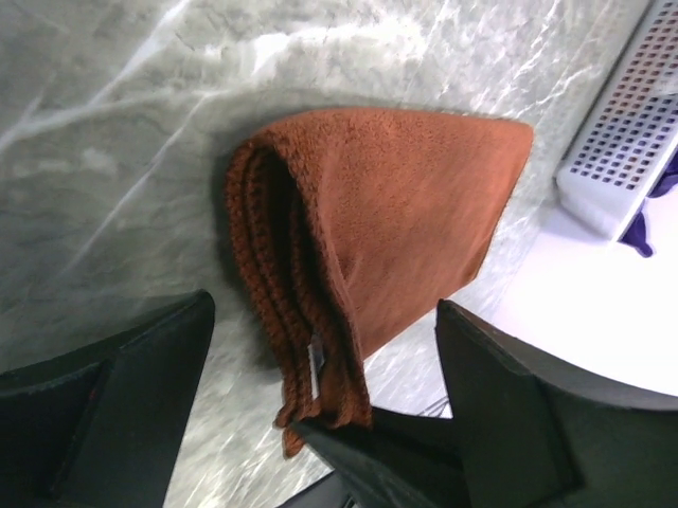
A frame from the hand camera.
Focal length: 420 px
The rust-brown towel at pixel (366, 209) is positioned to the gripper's right.
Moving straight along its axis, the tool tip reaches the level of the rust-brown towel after 2.1 inches.
